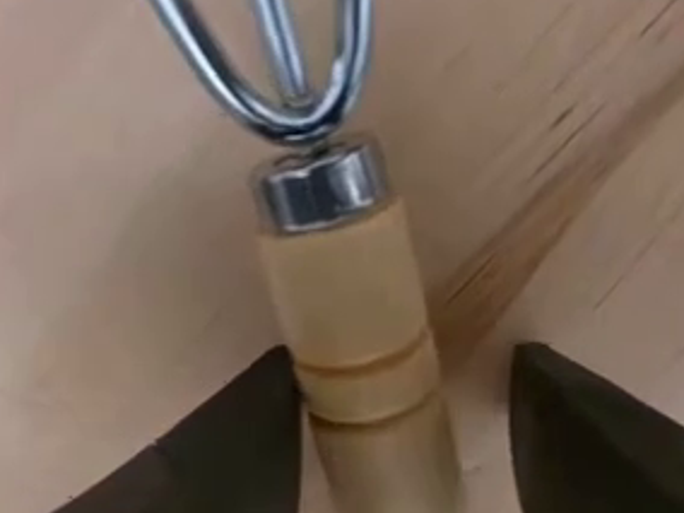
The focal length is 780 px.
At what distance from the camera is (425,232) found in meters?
0.107

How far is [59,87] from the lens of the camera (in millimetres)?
102

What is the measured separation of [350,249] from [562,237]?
3.5 cm

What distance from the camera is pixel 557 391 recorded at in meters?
0.088

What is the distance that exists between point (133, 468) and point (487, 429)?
60mm

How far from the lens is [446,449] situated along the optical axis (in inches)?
3.89

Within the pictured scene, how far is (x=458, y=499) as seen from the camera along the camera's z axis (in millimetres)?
101

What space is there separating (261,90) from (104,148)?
0.90 inches

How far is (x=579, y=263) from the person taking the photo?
0.108 m

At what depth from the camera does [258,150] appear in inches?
4.08

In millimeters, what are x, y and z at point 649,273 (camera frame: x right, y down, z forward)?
(43, 2, 108)

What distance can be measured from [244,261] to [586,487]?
0.052 metres

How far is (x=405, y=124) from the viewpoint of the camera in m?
0.103

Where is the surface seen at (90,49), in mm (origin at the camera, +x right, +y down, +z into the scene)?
(-33, -27, 101)

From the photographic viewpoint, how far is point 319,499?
0.115 meters

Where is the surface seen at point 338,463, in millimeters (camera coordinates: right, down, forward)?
(0, 26, 97)

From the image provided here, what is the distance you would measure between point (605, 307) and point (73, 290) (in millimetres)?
74

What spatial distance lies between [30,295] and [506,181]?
67mm
